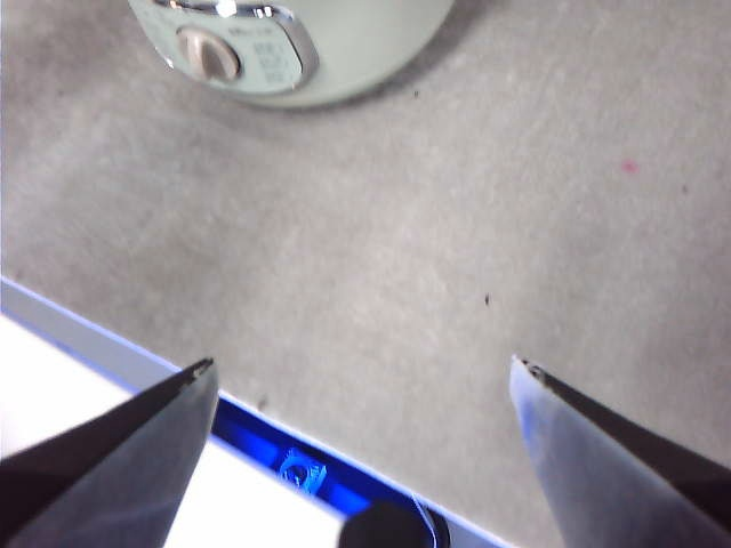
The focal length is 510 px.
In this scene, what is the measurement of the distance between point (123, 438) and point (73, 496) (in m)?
0.013

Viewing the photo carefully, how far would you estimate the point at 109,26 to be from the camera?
0.450 m

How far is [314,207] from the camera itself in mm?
375

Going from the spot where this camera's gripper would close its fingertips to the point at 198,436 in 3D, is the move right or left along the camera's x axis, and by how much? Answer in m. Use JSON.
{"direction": "left", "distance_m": 0.039}

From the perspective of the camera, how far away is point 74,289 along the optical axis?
1.255 ft

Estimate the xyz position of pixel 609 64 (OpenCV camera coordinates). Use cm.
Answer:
(16.8, -14.9, 37.2)

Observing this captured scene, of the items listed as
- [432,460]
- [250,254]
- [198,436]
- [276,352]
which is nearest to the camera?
[198,436]

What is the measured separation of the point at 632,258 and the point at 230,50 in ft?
0.931

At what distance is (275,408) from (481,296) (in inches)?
6.06

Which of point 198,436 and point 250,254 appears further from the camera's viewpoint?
point 250,254

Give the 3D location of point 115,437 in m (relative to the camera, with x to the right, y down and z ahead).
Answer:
(-0.043, 0.028, 0.087)

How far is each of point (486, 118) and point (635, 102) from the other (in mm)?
102

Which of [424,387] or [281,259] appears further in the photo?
[281,259]

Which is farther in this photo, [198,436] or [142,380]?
[142,380]

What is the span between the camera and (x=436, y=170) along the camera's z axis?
0.369m

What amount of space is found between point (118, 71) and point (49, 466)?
1.450 ft

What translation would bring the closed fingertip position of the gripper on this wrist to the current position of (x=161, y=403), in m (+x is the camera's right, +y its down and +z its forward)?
(-0.041, -0.001, -0.034)

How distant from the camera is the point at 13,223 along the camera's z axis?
0.407 meters

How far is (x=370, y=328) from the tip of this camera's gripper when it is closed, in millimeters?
210

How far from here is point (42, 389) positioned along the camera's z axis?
0.368 metres

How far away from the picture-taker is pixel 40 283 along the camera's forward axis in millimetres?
388

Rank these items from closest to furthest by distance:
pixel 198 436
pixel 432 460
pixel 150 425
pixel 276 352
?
1. pixel 150 425
2. pixel 198 436
3. pixel 432 460
4. pixel 276 352

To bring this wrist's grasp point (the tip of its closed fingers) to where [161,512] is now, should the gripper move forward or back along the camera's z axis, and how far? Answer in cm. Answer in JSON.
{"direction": "back", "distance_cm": 3.3}

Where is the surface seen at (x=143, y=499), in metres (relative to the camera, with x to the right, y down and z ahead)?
(-0.042, 0.041, 0.094)

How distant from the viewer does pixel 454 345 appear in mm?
333

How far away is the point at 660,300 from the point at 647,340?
2.7cm

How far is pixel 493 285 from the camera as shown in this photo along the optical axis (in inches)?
13.37
